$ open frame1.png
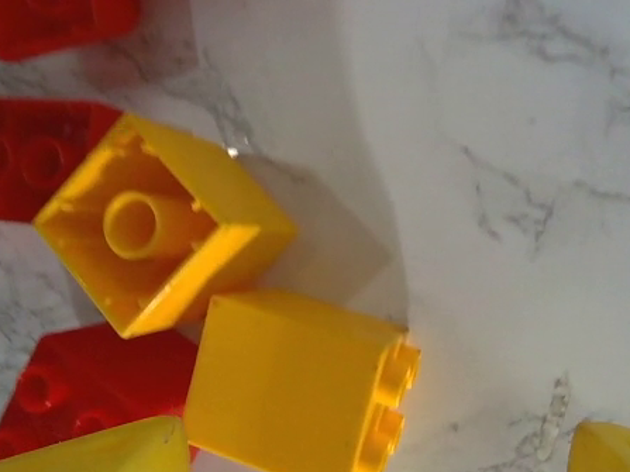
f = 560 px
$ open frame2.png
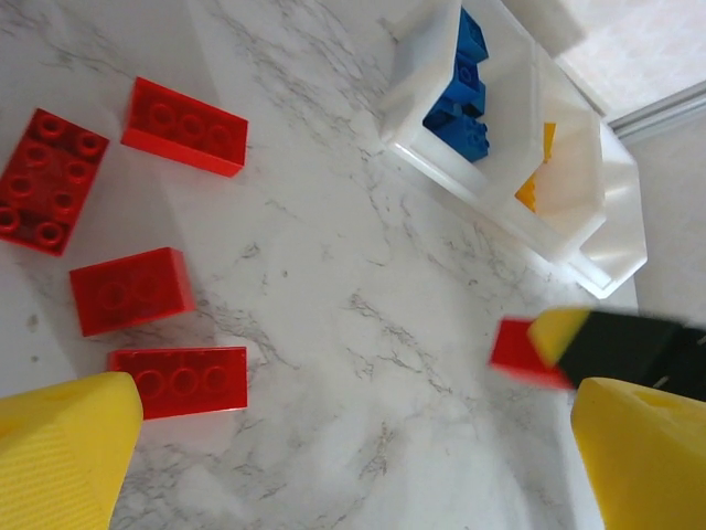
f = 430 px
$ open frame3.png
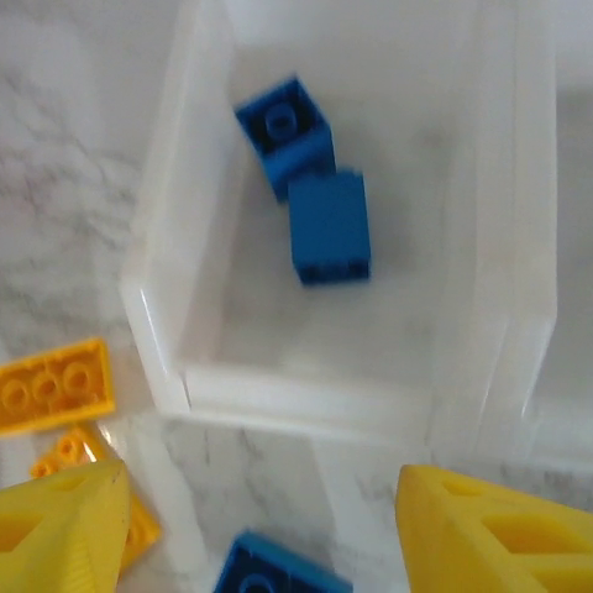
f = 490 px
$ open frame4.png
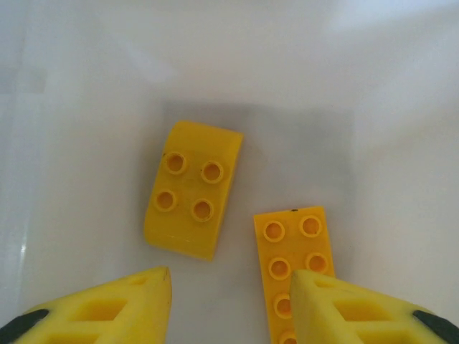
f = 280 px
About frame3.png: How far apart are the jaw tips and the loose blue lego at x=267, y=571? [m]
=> 0.111 m
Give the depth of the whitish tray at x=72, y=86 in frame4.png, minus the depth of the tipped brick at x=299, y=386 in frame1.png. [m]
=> 0.042 m
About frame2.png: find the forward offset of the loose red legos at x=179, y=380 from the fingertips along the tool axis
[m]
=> 0.083 m
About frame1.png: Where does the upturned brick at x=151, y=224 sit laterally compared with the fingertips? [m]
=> 0.047 m left
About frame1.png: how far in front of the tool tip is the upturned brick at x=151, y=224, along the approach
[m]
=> 0.033 m
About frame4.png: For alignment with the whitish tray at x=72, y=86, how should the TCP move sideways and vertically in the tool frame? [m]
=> 0.087 m left / 0.052 m up
